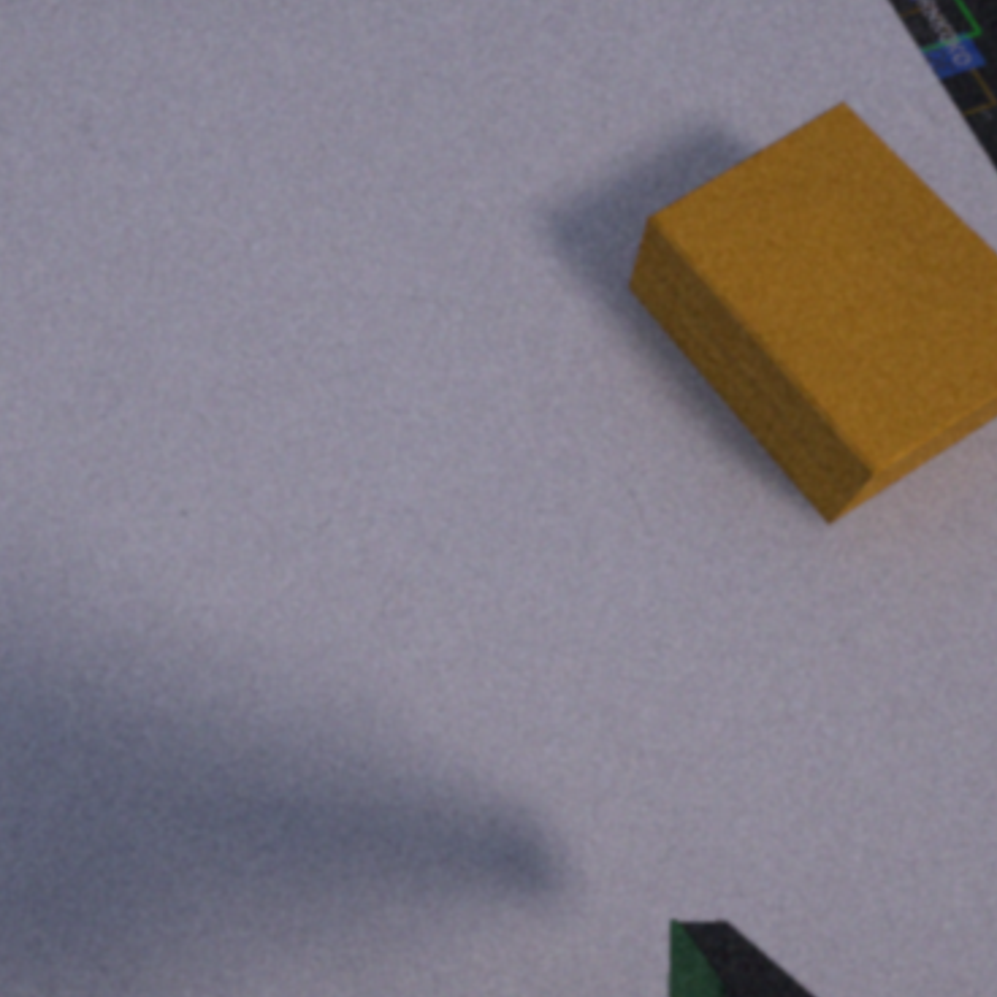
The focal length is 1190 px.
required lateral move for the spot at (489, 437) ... Right
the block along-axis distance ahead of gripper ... 0.033 m
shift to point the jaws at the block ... Right 0.074 m and up 0.074 m
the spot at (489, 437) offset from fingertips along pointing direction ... 0.051 m
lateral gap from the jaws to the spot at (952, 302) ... Right 0.089 m
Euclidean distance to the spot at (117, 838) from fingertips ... 0.038 m
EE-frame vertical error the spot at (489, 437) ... Up 0.056 m
